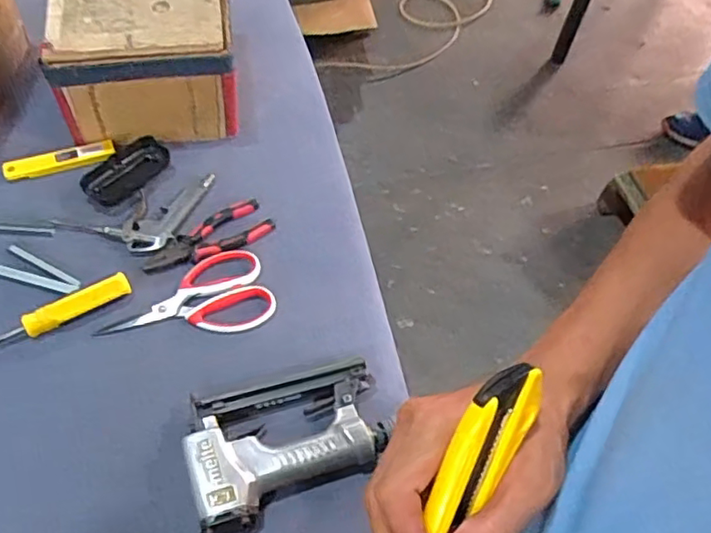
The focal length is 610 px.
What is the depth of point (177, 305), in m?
0.647
